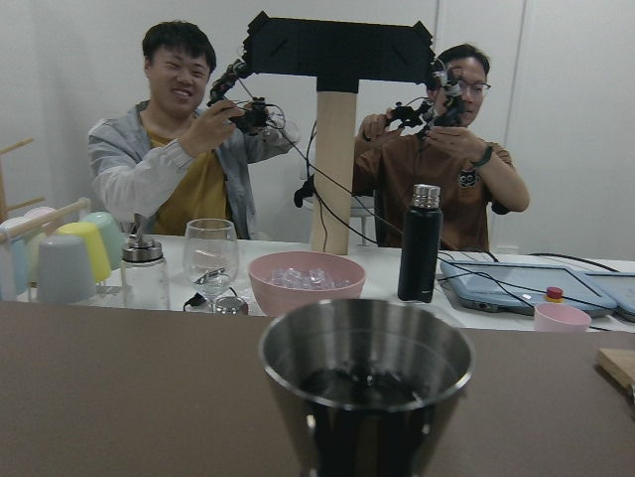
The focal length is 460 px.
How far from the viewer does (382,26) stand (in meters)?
1.029

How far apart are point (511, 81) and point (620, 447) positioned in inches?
91.26

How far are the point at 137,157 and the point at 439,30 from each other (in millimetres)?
1696

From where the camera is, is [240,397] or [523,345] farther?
[523,345]

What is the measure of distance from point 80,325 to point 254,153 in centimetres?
93.7

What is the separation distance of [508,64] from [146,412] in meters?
2.459

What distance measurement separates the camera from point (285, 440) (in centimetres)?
35.8

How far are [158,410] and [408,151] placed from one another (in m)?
1.349

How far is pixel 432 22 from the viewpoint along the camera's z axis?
2.275 meters

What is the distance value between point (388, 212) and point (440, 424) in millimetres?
1463

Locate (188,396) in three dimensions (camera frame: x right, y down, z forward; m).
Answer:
(-0.114, 0.136, 0.406)

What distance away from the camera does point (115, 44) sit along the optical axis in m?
2.222

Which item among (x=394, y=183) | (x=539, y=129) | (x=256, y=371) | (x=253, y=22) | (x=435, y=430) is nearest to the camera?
(x=435, y=430)

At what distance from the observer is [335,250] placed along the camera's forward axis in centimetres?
115.8

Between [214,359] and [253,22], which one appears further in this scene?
[253,22]

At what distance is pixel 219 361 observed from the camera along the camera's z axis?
18.18 inches

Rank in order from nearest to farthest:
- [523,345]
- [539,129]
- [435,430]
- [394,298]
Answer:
[435,430]
[523,345]
[394,298]
[539,129]

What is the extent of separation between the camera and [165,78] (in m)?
1.205

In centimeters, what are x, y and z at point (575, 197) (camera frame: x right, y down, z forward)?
(138.9, -23.6, 248.2)

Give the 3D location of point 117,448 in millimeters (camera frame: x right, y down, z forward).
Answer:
(-148, 153, 339)

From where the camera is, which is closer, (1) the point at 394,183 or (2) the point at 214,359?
(2) the point at 214,359

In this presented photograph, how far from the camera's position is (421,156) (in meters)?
1.559

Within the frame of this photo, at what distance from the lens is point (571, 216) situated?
2.508m
